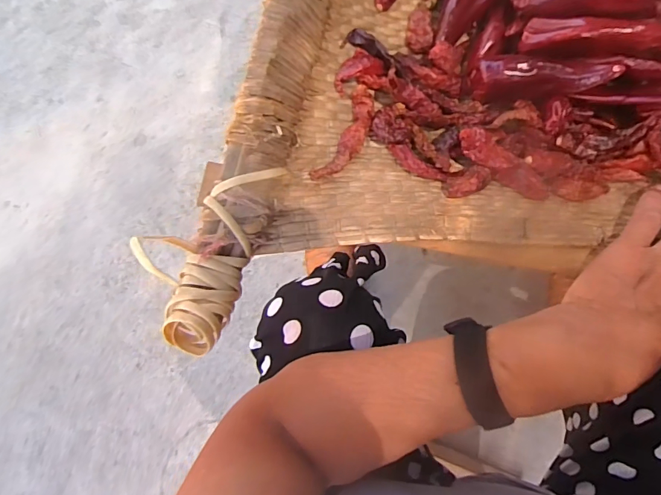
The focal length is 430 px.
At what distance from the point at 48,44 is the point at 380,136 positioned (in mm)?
787

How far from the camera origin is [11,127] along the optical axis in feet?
2.461

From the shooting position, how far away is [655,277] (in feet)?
0.878

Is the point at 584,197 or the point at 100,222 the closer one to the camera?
the point at 584,197

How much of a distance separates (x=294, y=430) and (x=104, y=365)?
0.636 meters

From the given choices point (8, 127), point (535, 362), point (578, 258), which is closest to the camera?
point (535, 362)

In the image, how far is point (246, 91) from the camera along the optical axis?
0.827 feet

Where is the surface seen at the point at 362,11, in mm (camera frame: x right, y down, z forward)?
(23, -166, 303)

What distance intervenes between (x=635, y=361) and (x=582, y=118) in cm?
16.6

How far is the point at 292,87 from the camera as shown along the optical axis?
0.265 meters

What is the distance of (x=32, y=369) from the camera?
0.751 meters

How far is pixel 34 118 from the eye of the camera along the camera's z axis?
0.767 m

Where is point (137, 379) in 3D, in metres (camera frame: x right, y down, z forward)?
(-0.345, 0.237, 0.770)

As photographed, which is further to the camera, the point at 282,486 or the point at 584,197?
the point at 584,197

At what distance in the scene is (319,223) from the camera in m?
0.269

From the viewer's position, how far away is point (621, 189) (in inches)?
11.95

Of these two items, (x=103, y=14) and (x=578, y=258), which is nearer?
(x=578, y=258)

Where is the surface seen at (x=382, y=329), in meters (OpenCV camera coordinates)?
(0.042, 0.066, 0.345)

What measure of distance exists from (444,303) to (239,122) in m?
0.612

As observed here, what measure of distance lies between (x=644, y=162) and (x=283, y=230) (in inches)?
9.73

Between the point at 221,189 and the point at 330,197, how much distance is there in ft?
0.235

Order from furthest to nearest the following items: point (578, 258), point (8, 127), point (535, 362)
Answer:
point (8, 127)
point (578, 258)
point (535, 362)

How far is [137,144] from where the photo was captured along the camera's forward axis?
0.780m
